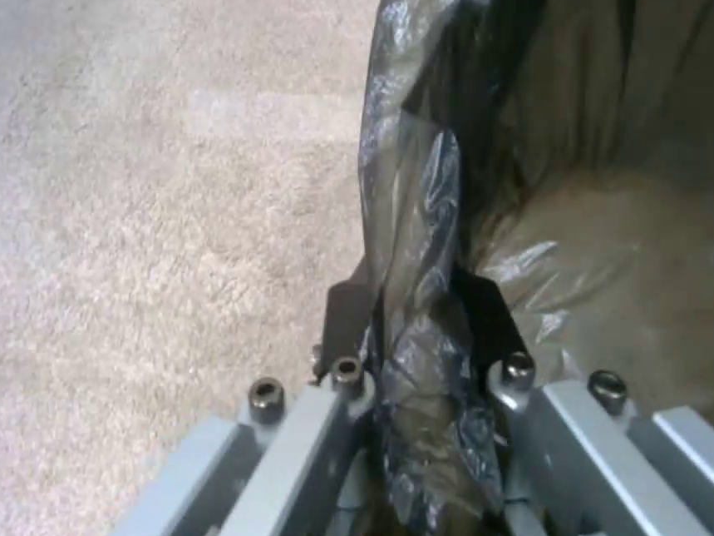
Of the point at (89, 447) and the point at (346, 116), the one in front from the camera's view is the point at (89, 447).
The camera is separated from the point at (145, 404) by thirty centimetres.
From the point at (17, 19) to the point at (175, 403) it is thirty-nine centimetres.
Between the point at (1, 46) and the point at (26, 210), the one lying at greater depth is the point at (1, 46).
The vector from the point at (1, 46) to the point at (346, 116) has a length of thirty-seven centimetres.
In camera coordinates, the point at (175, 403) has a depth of thirty centimetres.
